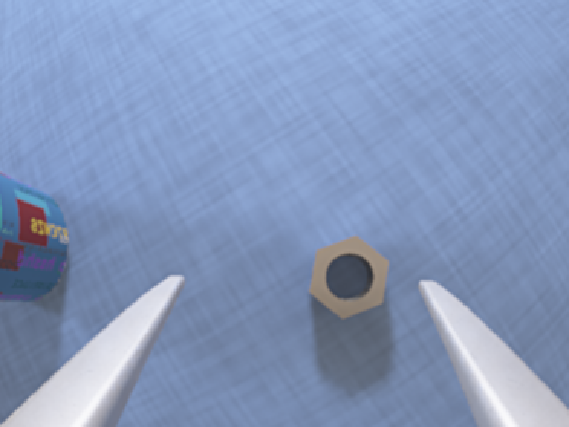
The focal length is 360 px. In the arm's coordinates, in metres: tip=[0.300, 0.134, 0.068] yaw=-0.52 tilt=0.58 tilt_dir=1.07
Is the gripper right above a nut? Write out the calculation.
Nut: at (377, 276)
Spot straight below the gripper: (302, 285)
Error right in the picture ≈ 0.032 m
Error up in the picture ≈ 0.004 m
Picture right, in the arm's axes = (cos(yaw), sin(yaw)) = (cos(-0.52), sin(-0.52)) = (0.868, -0.497)
Picture up, in the arm's axes = (-sin(yaw), cos(yaw)) = (0.497, 0.868)
Move = error right × picture right + error up × picture up = 0.032 × (0.868, -0.497) + 0.004 × (0.497, 0.868) = (0.030, -0.012) m
Target = tip + move = (0.300, 0.134) + (0.030, -0.012) = (0.330, 0.122) m
Length of the move = √(0.030² + (-0.012)²) = 0.032 m
Lined up (within 0.02 m)? 0.032 ≥ 0.02, so no
